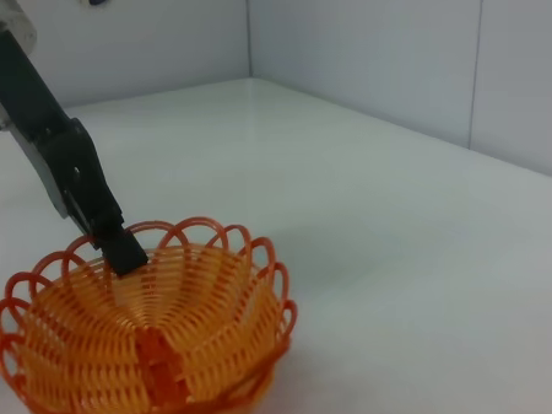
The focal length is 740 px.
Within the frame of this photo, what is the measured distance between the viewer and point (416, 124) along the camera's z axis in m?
0.783

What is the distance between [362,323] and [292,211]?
176mm

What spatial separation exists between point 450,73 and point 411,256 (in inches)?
10.85

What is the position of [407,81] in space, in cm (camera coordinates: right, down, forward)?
(13.6, -12.9, 78.0)

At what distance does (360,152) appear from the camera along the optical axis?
28.53 inches

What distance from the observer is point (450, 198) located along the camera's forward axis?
0.607 m

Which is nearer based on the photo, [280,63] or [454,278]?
[454,278]

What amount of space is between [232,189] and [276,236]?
0.356ft

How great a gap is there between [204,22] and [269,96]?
6.10 inches

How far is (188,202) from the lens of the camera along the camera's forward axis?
62.2cm

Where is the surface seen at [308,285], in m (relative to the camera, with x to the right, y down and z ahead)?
(0.021, 0.051, 0.478)

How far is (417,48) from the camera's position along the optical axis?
0.757 metres

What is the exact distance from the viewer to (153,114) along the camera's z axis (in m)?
0.895

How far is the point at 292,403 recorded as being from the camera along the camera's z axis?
0.366 m

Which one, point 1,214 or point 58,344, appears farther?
point 1,214

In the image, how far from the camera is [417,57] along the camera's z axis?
75.9cm

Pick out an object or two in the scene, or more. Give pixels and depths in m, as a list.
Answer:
- grey wall panel (393,20): 0.781 m
- basket (147,356): 0.371 m

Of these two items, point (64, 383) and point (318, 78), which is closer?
point (64, 383)
